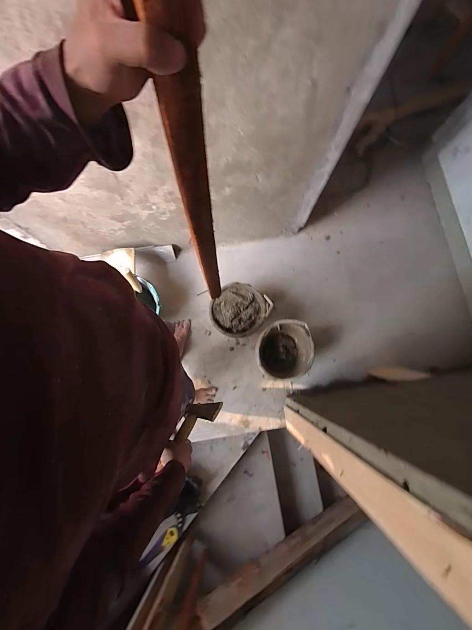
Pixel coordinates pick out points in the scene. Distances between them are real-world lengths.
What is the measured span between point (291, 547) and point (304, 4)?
1939 millimetres

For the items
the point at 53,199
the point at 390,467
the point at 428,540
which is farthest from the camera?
the point at 53,199

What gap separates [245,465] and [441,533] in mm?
1301

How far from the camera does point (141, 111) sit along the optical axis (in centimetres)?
65.0

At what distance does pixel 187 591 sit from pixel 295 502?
64.6 centimetres

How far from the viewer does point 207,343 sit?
4.365 feet

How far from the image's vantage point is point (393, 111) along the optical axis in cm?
155.7

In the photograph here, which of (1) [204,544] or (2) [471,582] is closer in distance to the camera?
(2) [471,582]

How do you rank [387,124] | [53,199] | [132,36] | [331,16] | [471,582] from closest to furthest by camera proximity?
[132,36]
[471,582]
[331,16]
[53,199]
[387,124]

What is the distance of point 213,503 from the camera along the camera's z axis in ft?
4.752

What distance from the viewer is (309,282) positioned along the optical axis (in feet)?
4.552

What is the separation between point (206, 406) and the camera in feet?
2.436

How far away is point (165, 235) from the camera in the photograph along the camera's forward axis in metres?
1.243

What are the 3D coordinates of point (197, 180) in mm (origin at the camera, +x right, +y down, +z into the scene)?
(-48, -166, 334)

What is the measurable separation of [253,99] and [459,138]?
1.276m

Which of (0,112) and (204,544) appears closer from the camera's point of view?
(0,112)

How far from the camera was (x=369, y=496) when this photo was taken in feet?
1.680

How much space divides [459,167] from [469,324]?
0.775m

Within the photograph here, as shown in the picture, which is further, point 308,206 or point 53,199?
point 308,206

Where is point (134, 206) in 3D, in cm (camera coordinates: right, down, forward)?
(-37.2, -39.9, 99.8)

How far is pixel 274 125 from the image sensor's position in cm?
75.0

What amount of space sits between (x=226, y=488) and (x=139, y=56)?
65.91 inches

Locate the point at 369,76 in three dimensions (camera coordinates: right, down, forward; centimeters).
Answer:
(32.4, -57.9, 66.1)
